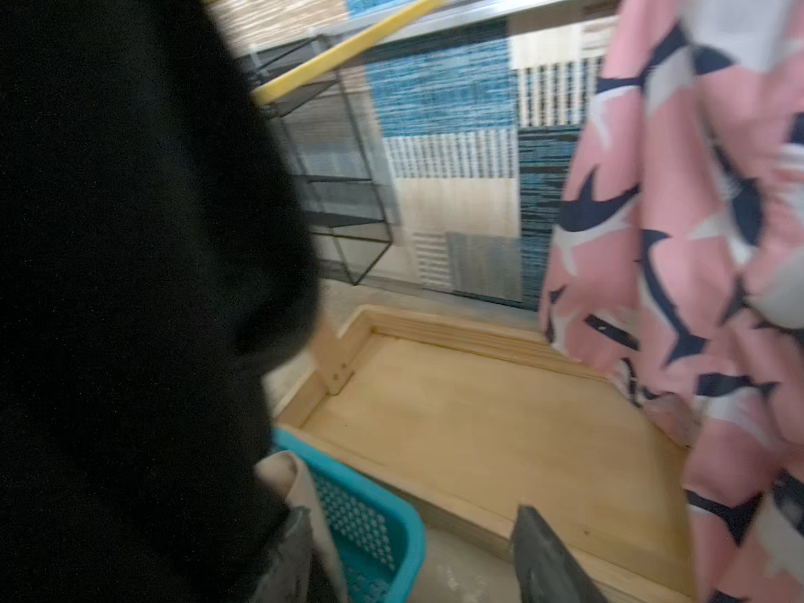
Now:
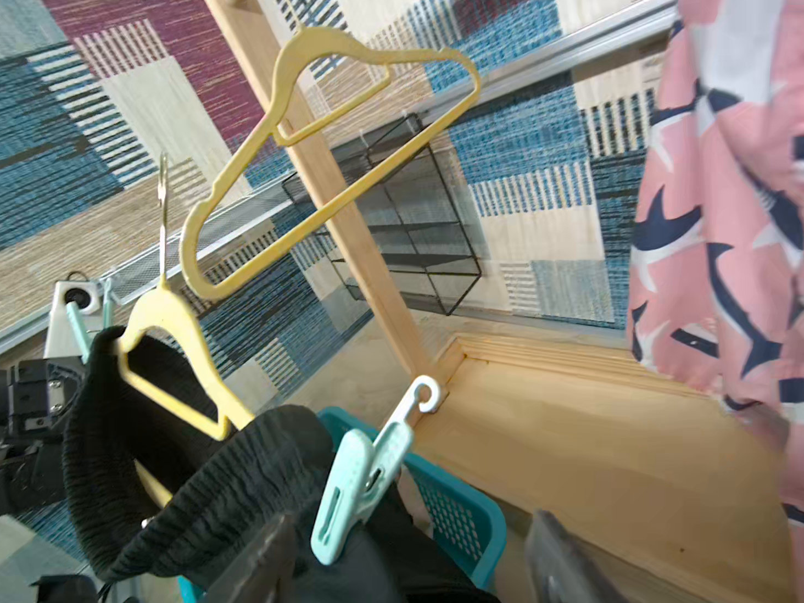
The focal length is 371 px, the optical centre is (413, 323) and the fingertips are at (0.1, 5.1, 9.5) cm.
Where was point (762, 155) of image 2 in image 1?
[748, 133]
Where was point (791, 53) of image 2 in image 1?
out of view
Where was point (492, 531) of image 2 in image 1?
[409, 538]
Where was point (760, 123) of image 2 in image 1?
[755, 94]
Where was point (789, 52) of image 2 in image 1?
out of view
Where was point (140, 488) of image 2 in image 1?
out of view
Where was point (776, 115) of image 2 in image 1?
[783, 83]
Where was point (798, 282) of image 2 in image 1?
[745, 279]
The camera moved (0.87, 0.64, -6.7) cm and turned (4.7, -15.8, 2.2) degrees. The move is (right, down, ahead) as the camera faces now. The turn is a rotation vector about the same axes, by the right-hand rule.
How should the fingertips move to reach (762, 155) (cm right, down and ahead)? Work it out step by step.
In image 1: (748, 133)
Lens distortion: small
Without the rotation = (748, 133) rotated by (-4.7, 15.8, -2.2) degrees = (964, 89)
Disparity in x = 964 - 762 = 202 px
Pixels from centre = 964 - 413 = 551 px
Depth = (focal length × move right - pixels from centre × move ahead) / disparity = (371 × 0.87 - 551 × (-6.7)) / 202 = (322.77 - (-3691.7)) / 202 = 4014.47 / 202 = 19.9 cm
Right of the camera ≈ 18.8 cm
Down from the camera ≈ -8.4 cm
Offset = (right, down, depth) - fingertips = (18.8, -8.4, 19.9) - (0.1, 5.1, 9.5) = (18.7, -13.5, 10.4) cm
Between the fingers? no
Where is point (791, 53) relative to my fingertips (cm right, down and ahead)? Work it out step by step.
In image 1: out of view, so can't triangulate
Depth by eye ≈ 16.7 cm
Right of the camera ≈ 17.1 cm
Down from the camera ≈ -11.3 cm
Offset = (right, down, depth) - fingertips = (17.1, -11.3, 16.7) - (0.1, 5.1, 9.5) = (17.0, -16.4, 7.2) cm
Between the fingers? no
